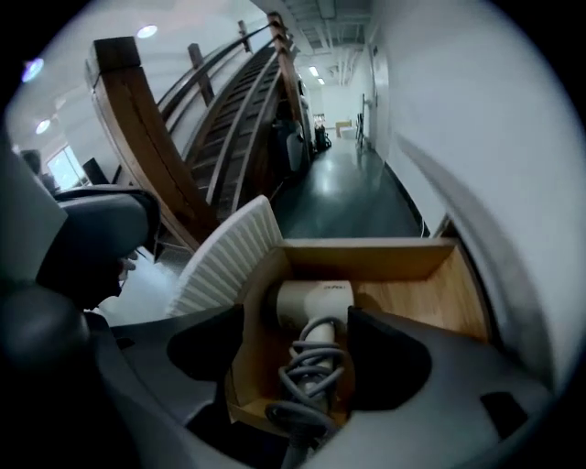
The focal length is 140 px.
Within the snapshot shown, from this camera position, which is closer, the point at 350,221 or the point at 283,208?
the point at 350,221

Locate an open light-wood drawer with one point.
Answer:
[429, 306]

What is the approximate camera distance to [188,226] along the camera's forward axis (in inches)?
18.20

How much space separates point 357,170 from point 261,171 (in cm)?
132.9

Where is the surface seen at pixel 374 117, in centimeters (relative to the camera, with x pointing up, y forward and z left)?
(227.1, 191.9, -154.8)

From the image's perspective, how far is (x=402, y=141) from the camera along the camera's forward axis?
107.1cm

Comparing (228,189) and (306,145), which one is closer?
(228,189)

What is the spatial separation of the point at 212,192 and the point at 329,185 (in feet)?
4.20

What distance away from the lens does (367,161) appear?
1.88 m

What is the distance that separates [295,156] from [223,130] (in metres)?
0.88

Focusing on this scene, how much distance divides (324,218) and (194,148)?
0.99 metres

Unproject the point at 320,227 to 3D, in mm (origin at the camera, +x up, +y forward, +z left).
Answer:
(67, 1071, -219)

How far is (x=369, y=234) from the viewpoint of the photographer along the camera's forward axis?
35.98 inches

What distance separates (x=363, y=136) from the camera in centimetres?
264.1

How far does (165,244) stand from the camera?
118.4 cm

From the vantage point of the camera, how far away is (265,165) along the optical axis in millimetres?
1203

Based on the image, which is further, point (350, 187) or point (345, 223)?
point (350, 187)

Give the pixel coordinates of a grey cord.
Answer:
(310, 367)

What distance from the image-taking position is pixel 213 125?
1.31m
